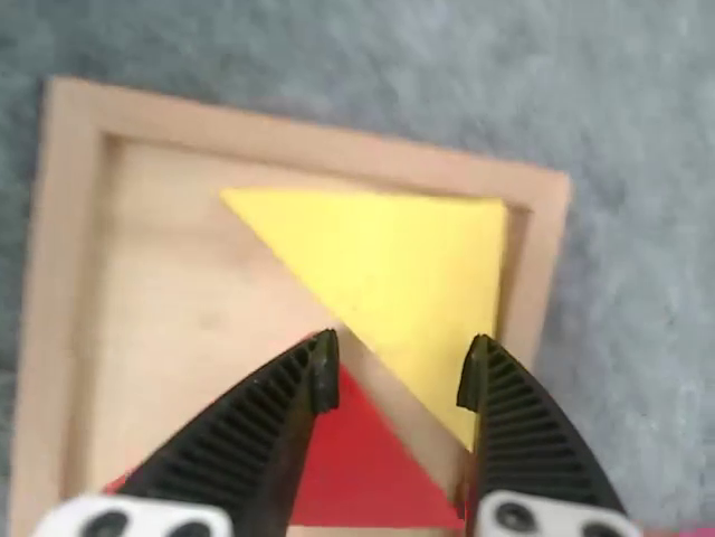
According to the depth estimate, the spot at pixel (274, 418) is 100mm from the camera.
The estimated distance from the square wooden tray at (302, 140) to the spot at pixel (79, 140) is 52mm.
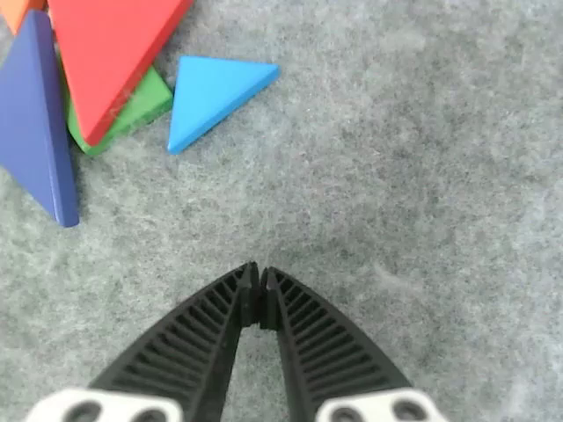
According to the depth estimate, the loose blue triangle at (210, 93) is 135mm from the camera.
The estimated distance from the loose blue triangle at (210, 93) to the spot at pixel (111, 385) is 93mm.
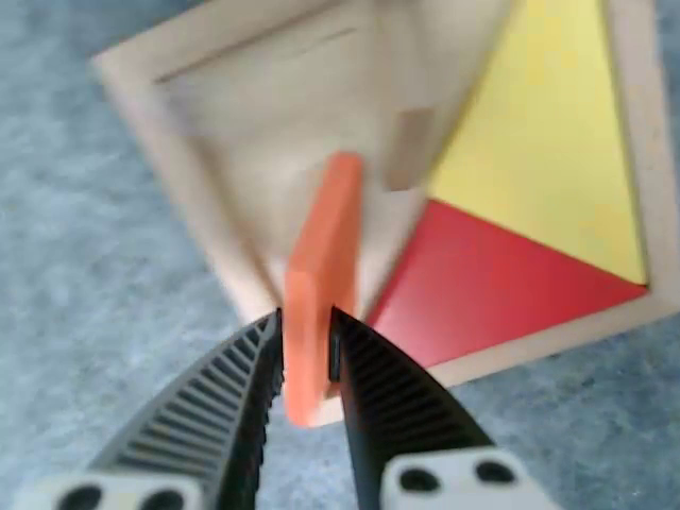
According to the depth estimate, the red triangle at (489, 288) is 141mm from the camera.
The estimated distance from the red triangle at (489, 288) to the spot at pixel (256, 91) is 84mm.
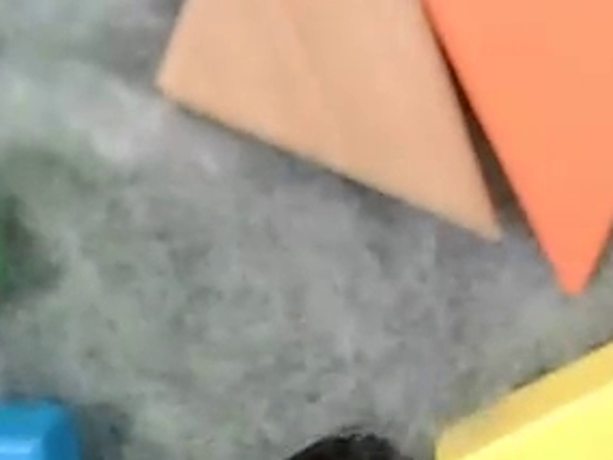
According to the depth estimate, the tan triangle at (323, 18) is 95mm from the camera.
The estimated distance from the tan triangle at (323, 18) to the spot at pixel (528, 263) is 39mm.
